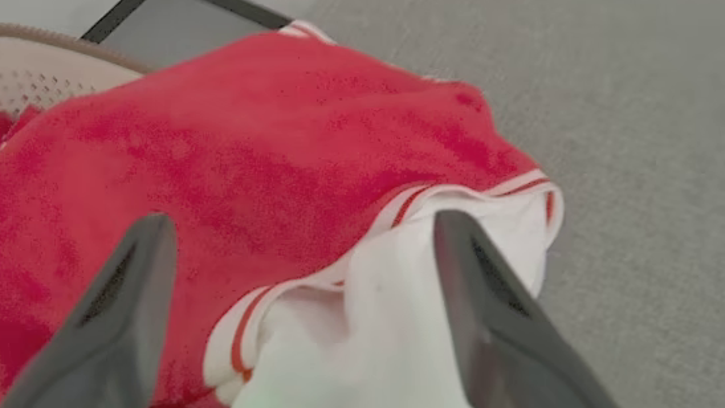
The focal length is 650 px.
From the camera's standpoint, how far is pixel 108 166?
0.24 meters

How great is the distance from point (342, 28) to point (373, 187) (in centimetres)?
13.3

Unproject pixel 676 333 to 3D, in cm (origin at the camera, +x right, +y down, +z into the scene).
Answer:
(11.1, 4.5, 24.6)

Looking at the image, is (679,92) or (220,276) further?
(679,92)

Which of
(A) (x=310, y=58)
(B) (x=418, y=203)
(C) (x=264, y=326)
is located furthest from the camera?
(A) (x=310, y=58)

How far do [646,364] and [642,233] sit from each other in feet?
0.17

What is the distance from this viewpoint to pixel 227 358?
18.1cm

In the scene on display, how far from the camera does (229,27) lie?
79.7 cm

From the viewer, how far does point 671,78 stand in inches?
12.37

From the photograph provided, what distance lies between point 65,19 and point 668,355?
65.6 cm

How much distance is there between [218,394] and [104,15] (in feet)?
2.20

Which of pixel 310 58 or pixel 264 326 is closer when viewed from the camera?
pixel 264 326

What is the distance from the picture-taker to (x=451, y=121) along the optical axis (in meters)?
0.26

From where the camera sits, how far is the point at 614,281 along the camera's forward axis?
0.26 m

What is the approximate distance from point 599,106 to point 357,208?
0.14 meters

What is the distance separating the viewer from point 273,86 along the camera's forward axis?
0.905 feet

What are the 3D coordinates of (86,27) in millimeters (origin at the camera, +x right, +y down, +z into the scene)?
(-315, -202, 710)

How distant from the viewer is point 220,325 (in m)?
0.19

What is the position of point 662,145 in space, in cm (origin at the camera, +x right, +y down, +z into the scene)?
(13.0, -2.6, 29.2)

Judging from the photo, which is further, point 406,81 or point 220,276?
point 406,81

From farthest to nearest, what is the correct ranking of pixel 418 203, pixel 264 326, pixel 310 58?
pixel 310 58
pixel 418 203
pixel 264 326

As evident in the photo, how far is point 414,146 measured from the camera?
255 millimetres

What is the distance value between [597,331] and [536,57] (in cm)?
13.8
